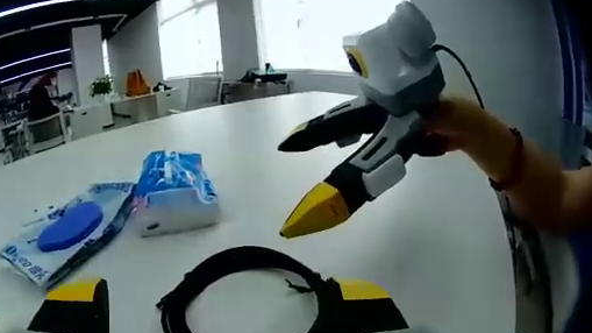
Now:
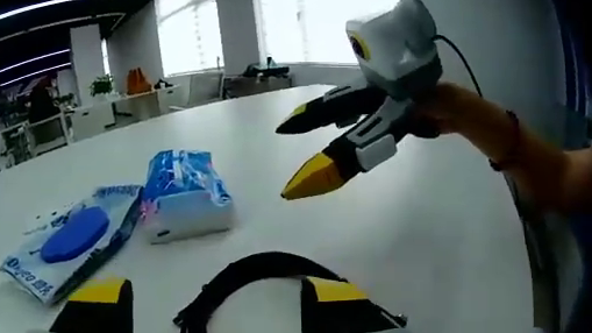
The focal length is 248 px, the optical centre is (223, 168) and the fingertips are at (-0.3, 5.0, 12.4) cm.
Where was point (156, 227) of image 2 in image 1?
[146, 221]
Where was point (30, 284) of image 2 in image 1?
[27, 269]
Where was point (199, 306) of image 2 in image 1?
[180, 293]
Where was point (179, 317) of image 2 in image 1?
[161, 302]
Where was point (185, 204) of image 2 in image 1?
[173, 201]
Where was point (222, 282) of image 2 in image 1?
[203, 271]
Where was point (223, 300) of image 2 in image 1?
[204, 289]
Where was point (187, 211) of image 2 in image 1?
[176, 207]
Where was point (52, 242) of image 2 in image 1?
[49, 233]
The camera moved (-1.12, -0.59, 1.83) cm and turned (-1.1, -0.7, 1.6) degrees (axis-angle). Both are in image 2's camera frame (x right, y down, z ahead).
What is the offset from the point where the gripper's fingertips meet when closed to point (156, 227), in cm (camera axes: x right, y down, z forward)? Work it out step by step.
Match in image 1: (146, 221)
Lens distortion: small
Without the rotation = (146, 221) rotated by (1.1, 0.7, -1.6) degrees = (151, 218)
Disparity in y = 218 - 227 = -9 px, too small to triangulate
Depth ~ 25.3 cm
Right of the camera ~ -7.2 cm
Down from the camera ~ 6.3 cm
From the fingertips = (right, down, depth) - fingertips = (-7.2, 6.3, 25.3) - (-0.3, 5.0, 12.4) = (-6.9, 1.3, 12.9) cm
Between the fingers? no
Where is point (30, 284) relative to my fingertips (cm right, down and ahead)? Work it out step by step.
Match in image 1: (27, 269)
Lens distortion: too large to triangulate
Depth ~ 16.9 cm
Right of the camera ~ -19.2 cm
Down from the camera ~ 11.6 cm
From the fingertips = (right, down, depth) - fingertips = (-19.2, 11.6, 16.9) - (-0.3, 5.0, 12.4) = (-18.9, 6.6, 4.5) cm
Between the fingers? no
